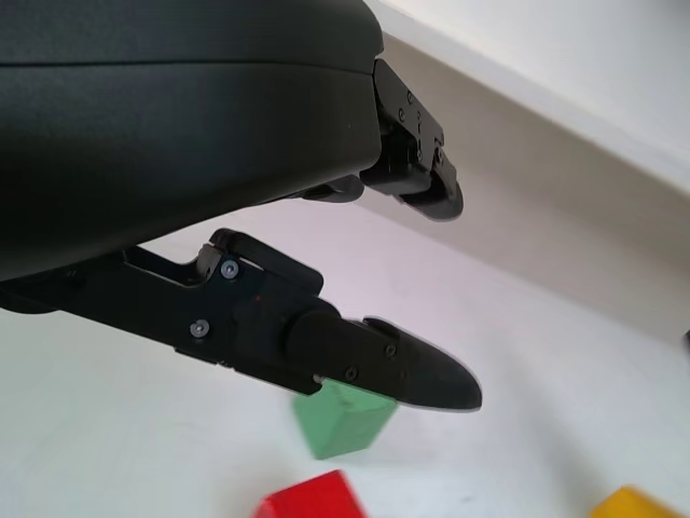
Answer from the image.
Q: So how far away from us is the point at (557,31) in this picture?
A: About 47.5 cm.
Q: Would the point at (590,98) be more than 30 cm from the camera in this shot? Reply YES or NO.
A: YES.
Q: Estimate the camera's range to the point at (504,39).
A: About 46.2 cm.
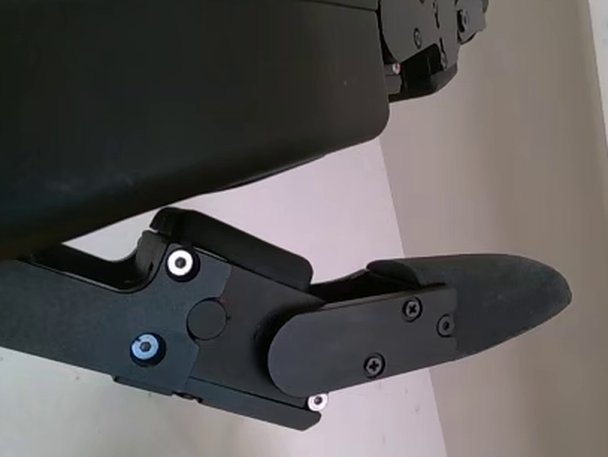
Q: So how far away from us is the point at (474,141) in this picture?
A: About 54.8 cm.
Q: Would the point at (160,415) be more than 45 cm from the camera in this shot? Reply YES or NO.
A: NO.
Q: Estimate the camera's range to the point at (504,58).
A: About 52.0 cm.
